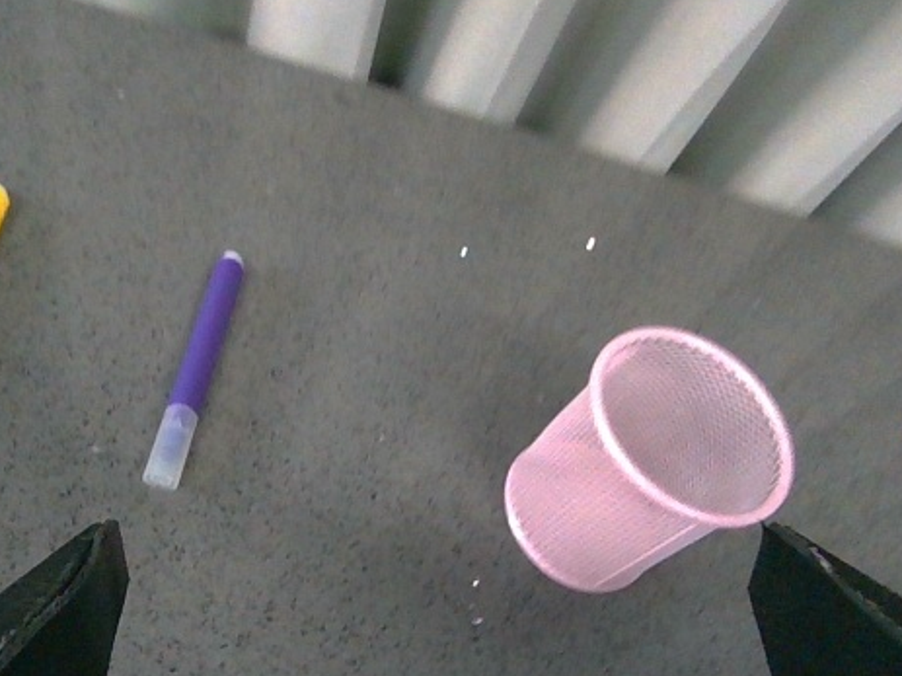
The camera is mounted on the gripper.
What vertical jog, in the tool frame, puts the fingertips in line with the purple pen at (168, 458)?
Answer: down 126 mm
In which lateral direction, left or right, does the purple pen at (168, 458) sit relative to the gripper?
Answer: left
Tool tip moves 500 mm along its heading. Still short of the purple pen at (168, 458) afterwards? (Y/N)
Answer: N
